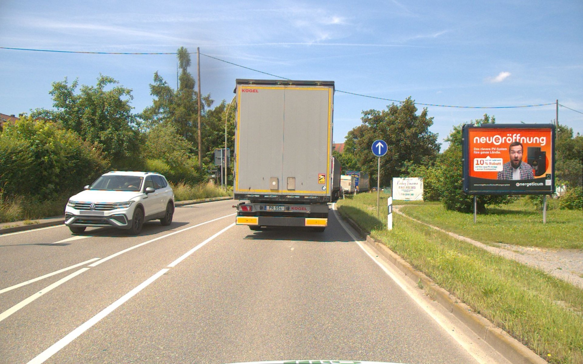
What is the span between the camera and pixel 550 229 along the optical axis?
1811 cm

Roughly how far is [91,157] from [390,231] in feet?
45.6

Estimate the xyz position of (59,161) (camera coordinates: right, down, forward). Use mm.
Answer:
(-8734, -610, 18078)

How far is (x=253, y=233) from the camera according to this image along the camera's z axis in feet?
47.1

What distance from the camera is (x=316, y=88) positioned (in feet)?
41.2

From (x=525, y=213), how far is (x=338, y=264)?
1988 cm

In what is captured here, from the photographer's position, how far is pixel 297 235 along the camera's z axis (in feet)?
45.4

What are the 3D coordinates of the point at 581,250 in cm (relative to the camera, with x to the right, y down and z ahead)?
(850, 203, 1464)

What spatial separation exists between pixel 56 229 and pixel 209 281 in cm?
872

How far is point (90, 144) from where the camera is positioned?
23.5 meters

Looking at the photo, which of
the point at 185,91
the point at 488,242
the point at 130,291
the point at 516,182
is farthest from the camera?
the point at 185,91

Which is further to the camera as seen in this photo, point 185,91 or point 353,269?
point 185,91

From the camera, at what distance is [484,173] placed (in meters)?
20.7

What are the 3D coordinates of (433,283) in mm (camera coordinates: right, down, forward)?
(1893, 1382, 6778)

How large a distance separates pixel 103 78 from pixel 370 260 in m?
21.0

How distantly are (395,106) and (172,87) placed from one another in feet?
73.8

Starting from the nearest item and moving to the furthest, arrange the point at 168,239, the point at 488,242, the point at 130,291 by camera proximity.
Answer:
the point at 130,291, the point at 168,239, the point at 488,242

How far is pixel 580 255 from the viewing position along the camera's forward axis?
44.6 ft

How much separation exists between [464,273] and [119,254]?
21.7 ft

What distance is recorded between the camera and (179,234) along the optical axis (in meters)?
13.5

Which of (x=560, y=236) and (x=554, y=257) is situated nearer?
(x=554, y=257)

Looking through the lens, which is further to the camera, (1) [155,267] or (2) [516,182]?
(2) [516,182]

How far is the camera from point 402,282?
300 inches
